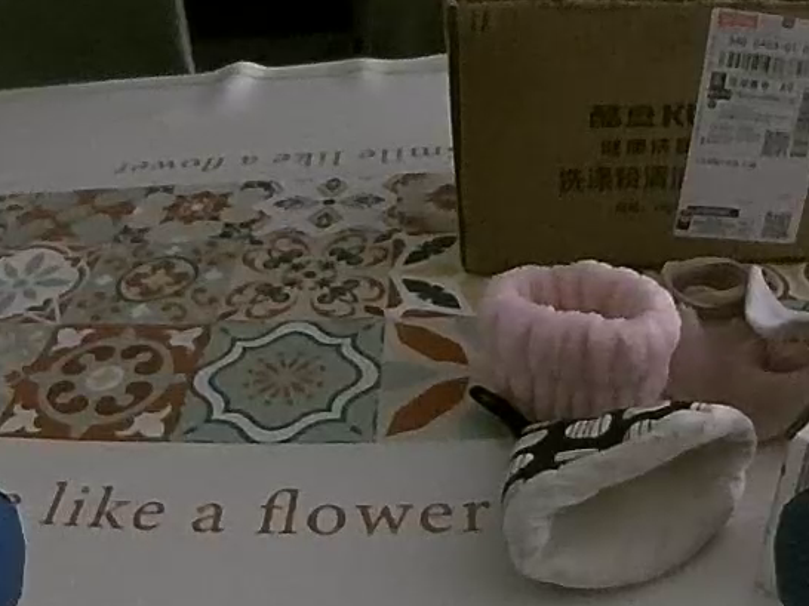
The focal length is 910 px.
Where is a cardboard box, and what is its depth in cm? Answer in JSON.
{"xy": [602, 142], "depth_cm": 46.1}
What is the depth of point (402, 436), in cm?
38.6
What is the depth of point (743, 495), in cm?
33.3
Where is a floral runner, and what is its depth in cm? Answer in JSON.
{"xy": [264, 310], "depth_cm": 48.7}
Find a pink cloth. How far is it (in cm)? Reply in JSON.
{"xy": [586, 337], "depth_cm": 35.4}
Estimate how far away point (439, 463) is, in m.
0.369
